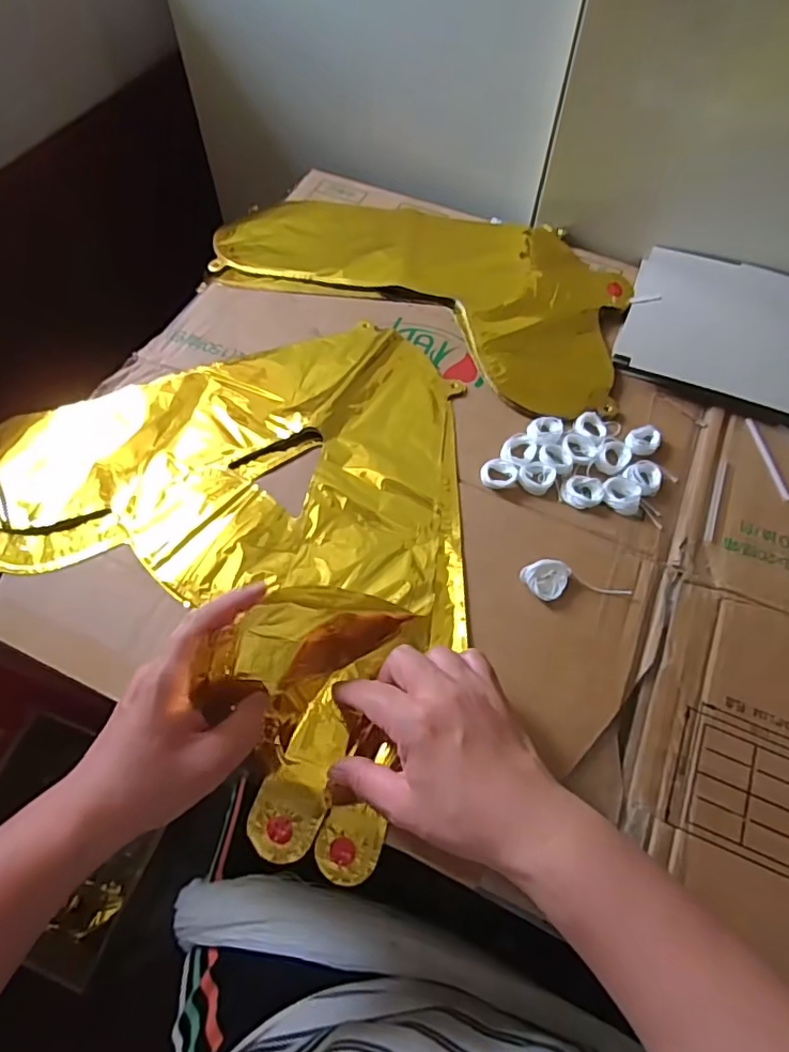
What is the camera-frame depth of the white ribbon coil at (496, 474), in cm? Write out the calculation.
Opposite edges: (479, 473), (517, 473)
True size parallel to the image plane ≈ 3.0 cm
Size in pixels = 517 − 479 = 38 px
Focal length ≈ 600 px
Distance from the camera = focal length × true size ÷ size in pixels = 600 × 3.0 ÷ 38 = 47.4 cm
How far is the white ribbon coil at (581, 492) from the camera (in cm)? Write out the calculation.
Opposite edges: (559, 494), (603, 494)
True size parallel to the image plane ≈ 3.4 cm
Size in pixels = 603 − 559 = 44 px
Distance from the camera = focal length × true size ÷ size in pixels = 600 × 3.4 ÷ 44 = 46.4 cm
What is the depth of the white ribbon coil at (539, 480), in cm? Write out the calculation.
Opposite edges: (517, 478), (556, 478)
True size parallel to the image plane ≈ 3.0 cm
Size in pixels = 556 − 517 = 39 px
Distance from the camera = focal length × true size ÷ size in pixels = 600 × 3.0 ÷ 39 = 46.2 cm
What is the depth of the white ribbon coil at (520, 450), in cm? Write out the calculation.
Opposite edges: (500, 450), (537, 450)
True size parallel to the image plane ≈ 3.0 cm
Size in pixels = 537 − 500 = 37 px
Distance from the camera = focal length × true size ÷ size in pixels = 600 × 3.0 ÷ 37 = 48.6 cm
